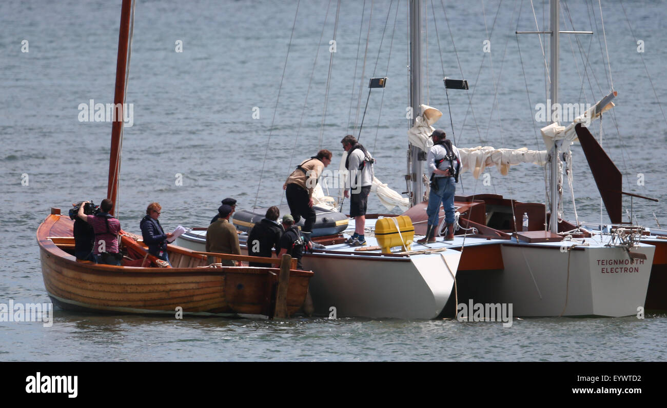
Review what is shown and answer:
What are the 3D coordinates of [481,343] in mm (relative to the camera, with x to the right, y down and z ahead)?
(2072, 1964, 14352)

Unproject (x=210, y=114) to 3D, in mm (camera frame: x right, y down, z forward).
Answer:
(-5517, -4043, 45875)

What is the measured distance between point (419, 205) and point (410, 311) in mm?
3048

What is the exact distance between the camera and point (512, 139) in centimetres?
3709

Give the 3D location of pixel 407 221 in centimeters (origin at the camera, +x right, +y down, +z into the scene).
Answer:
(114, 27, 1587)

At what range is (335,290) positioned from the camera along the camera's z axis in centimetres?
1578

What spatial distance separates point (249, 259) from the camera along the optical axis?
15.4 metres

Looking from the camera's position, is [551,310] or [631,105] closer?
[551,310]

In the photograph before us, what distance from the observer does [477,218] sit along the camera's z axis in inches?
697

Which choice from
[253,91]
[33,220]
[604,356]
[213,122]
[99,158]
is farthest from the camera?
[253,91]

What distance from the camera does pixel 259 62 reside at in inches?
2378

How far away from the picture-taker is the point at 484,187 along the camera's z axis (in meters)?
29.4

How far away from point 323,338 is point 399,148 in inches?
918

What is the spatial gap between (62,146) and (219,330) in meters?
24.9

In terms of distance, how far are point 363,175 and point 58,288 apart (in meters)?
5.32

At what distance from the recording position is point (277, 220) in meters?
16.1

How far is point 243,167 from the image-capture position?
113ft

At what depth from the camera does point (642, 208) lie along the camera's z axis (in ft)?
87.0

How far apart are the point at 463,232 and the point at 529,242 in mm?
1598

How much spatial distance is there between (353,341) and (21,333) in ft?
16.4

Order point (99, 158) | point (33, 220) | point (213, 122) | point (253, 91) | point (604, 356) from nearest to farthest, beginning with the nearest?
point (604, 356), point (33, 220), point (99, 158), point (213, 122), point (253, 91)

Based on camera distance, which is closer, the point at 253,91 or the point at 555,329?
the point at 555,329
